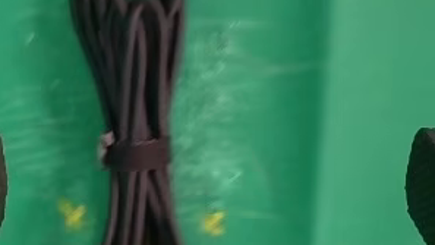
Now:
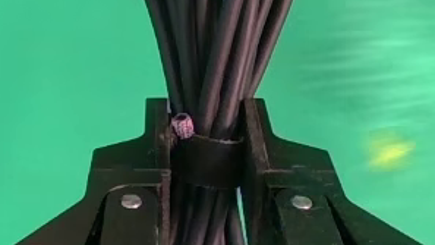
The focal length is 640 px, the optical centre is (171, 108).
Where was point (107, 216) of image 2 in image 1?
on the gripper
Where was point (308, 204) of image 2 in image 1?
on the gripper
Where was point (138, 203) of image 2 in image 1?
on the gripper
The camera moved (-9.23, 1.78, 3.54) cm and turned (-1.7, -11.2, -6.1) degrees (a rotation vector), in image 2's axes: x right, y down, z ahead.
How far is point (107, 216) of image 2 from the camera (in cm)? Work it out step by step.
Same point in image 1: it moves with the camera, so can't triangulate
Depth ≈ 11.7 cm
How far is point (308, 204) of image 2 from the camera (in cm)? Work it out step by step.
Same point in image 1: it moves with the camera, so can't triangulate
Depth ≈ 12.0 cm
